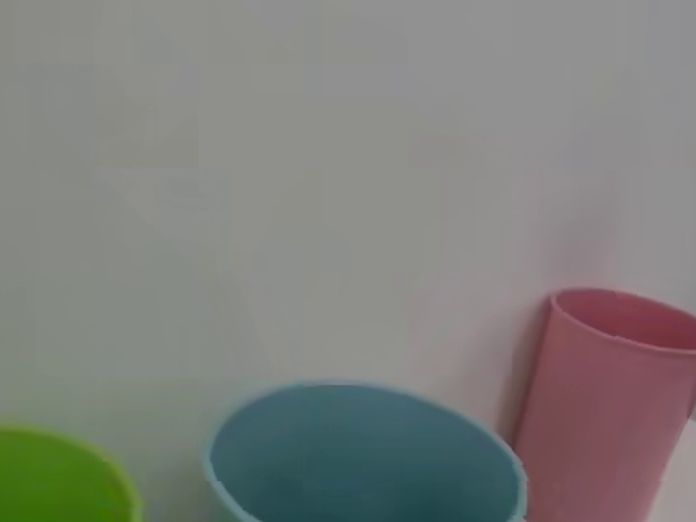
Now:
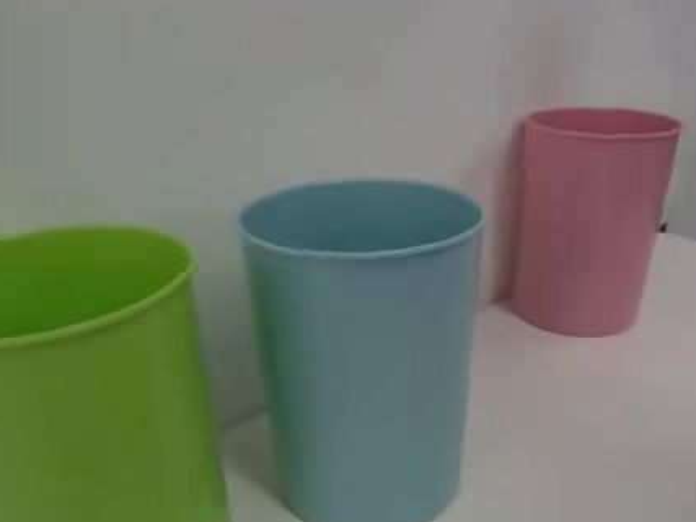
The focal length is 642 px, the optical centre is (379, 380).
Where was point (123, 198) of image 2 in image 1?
[68, 372]
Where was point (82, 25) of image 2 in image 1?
[51, 173]
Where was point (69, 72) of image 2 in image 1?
[23, 227]
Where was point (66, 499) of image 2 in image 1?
out of view
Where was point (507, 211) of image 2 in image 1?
[514, 389]
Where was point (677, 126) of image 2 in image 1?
out of view
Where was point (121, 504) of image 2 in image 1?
out of view
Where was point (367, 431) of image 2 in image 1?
out of view
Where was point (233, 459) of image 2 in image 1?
out of view
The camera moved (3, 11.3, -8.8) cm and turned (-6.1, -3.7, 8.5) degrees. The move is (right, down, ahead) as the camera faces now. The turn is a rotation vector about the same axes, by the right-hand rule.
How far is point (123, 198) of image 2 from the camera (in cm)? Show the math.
Same point in image 1: (68, 372)
Lens distortion: small
Without the rotation = (68, 372) rotated by (6.1, 3.7, -8.5) degrees = (114, 347)
Disparity in y = 347 - 198 = 149 px
Pixels from centre = 347 - 380 = -33 px
Depth = (focal length × move down - pixels from centre × move ahead) / disparity = (642 × 11.3 - (-33) × (-8.8)) / 149 = (7254.6 - 290.4) / 149 = 6964.2 / 149 = 46.7 cm
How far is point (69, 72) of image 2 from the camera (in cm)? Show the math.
Same point in image 1: (23, 227)
Lens distortion: small
Without the rotation = (23, 227) rotated by (6.1, 3.7, -8.5) degrees = (43, 211)
Disparity in y = 211 - 72 = 139 px
Pixels from centre = 211 - 380 = -169 px
Depth = (focal length × move down - pixels from centre × move ahead) / disparity = (642 × 11.3 - (-169) × (-8.8)) / 139 = (7254.6 - 1487.2) / 139 = 5767.4 / 139 = 41.5 cm
